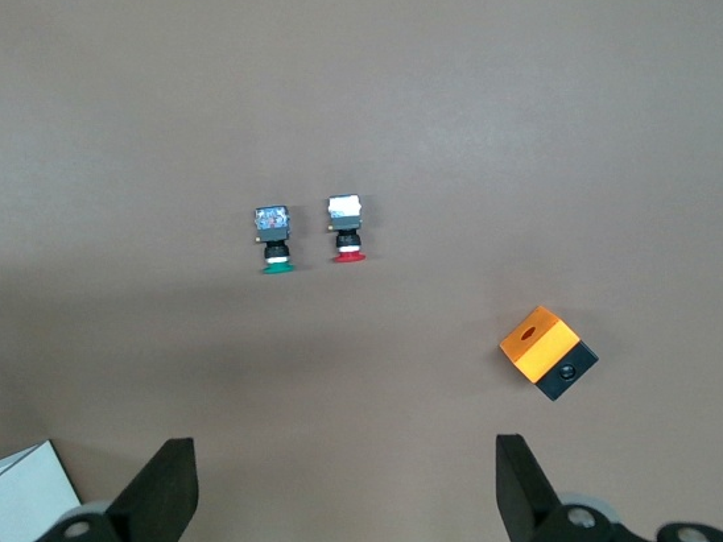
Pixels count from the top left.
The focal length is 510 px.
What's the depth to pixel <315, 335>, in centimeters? About 64.0 cm.
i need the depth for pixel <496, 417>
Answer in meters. 0.648 m, roughly.
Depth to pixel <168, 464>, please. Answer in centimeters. 13.4 cm.
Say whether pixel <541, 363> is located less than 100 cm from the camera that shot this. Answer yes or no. Yes.
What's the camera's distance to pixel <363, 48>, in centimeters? Somewhere near 58.3 cm.
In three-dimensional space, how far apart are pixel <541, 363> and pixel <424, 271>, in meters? Best guess: 0.172 m.
